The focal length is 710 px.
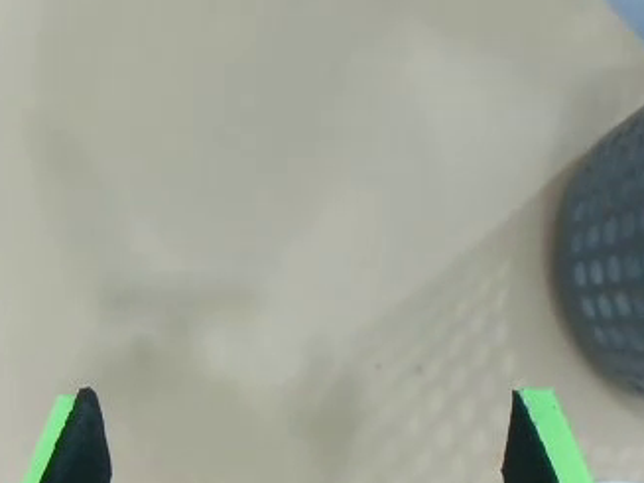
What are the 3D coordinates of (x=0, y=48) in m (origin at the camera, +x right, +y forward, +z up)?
(-0.191, 0.385, 0.113)

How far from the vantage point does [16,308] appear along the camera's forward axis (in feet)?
1.21

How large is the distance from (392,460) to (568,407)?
121 mm

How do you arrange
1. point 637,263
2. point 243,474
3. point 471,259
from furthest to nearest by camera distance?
point 471,259
point 243,474
point 637,263

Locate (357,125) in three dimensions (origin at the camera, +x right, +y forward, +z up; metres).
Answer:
(0.021, 0.426, 0.069)

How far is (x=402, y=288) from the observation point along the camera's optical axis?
0.42m

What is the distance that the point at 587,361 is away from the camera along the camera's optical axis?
17.28 inches

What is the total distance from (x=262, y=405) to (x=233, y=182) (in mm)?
127

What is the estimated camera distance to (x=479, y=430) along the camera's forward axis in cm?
41.7

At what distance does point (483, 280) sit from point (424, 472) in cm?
12.0

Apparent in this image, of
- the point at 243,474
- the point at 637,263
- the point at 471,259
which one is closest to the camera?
the point at 637,263

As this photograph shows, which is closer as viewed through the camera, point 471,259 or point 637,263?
point 637,263

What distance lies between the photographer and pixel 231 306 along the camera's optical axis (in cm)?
39.6

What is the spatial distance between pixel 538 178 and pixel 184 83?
0.23 metres

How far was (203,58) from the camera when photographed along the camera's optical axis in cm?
41.1

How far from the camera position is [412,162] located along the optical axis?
16.93 inches

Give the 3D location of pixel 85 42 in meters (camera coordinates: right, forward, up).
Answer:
(-0.140, 0.397, 0.117)

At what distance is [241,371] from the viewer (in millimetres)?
392

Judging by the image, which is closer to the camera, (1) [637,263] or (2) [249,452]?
(1) [637,263]

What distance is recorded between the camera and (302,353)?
400mm

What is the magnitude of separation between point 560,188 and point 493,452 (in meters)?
0.17

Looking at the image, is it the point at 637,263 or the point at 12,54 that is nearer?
the point at 637,263

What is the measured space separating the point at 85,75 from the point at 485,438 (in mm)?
321
